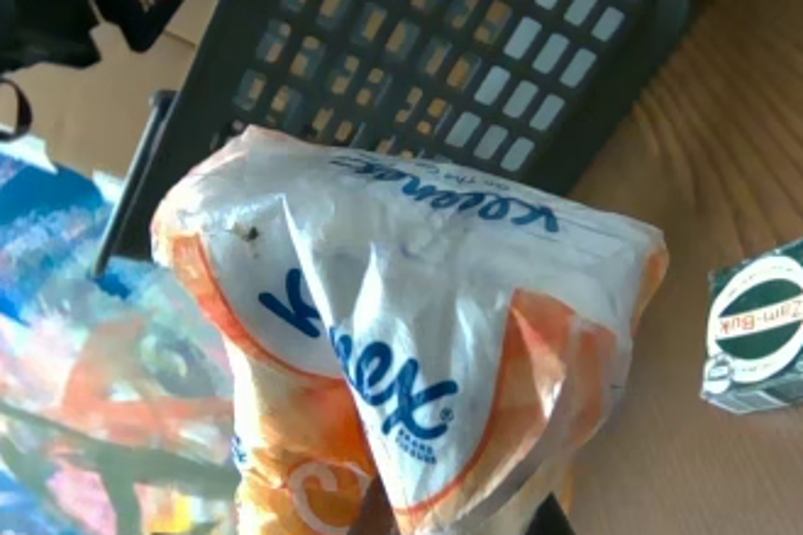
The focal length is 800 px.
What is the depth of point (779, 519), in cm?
31.1
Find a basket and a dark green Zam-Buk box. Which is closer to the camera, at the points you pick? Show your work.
Basket: pixel (447, 28), depth ≈ 49.2 cm
Dark green Zam-Buk box: pixel (782, 357), depth ≈ 30.9 cm
Compare the depths: 30.9 < 49.2
Closer to the camera: dark green Zam-Buk box
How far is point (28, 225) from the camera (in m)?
1.034
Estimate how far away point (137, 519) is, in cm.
133.9
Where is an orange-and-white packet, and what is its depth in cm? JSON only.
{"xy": [421, 294], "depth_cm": 7.7}
